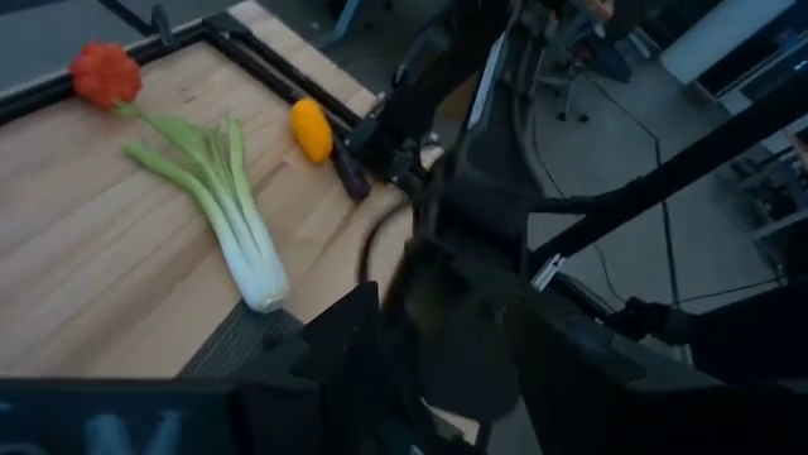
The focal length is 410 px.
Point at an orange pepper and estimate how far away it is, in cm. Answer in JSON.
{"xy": [105, 71], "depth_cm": 51.4}
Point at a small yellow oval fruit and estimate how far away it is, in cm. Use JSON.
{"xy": [309, 121], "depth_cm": 67.7}
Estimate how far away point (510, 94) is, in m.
0.32
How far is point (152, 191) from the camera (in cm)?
52.8
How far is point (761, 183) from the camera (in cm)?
504.2
